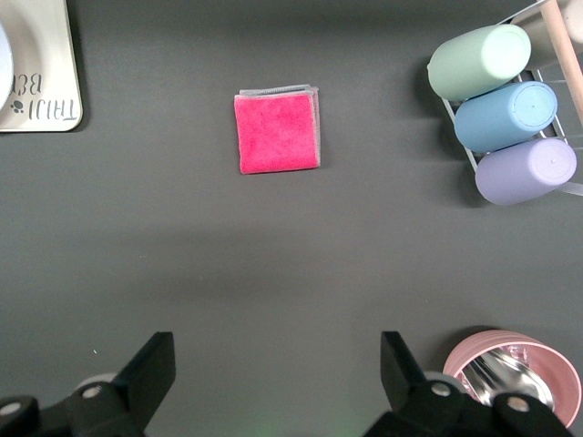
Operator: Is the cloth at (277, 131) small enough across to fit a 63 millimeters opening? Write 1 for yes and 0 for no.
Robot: 0
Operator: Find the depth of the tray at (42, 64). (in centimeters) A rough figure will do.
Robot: I'd say 53 centimeters.
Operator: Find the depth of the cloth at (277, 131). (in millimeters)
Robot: About 518 millimeters.
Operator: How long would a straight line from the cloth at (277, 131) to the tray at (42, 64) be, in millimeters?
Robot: Close to 375 millimeters.
